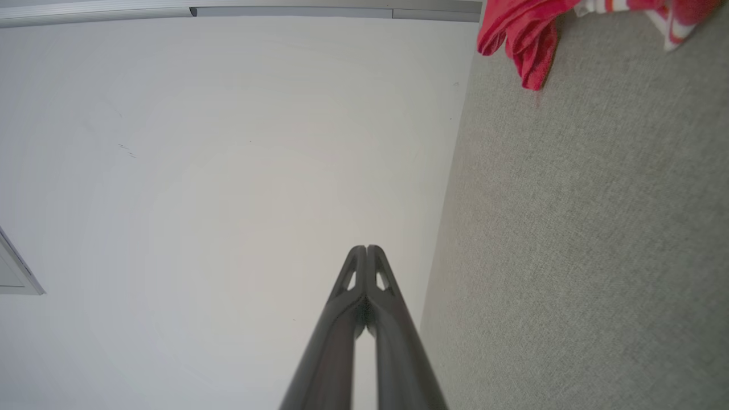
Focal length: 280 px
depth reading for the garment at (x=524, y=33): 167 millimetres
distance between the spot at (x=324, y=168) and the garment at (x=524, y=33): 460 millimetres
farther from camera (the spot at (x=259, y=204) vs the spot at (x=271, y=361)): the spot at (x=271, y=361)
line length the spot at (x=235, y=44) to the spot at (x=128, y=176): 357 millimetres
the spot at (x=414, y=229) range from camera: 638 millimetres
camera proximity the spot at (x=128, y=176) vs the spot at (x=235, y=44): the spot at (x=235, y=44)
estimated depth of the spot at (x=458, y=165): 356 millimetres
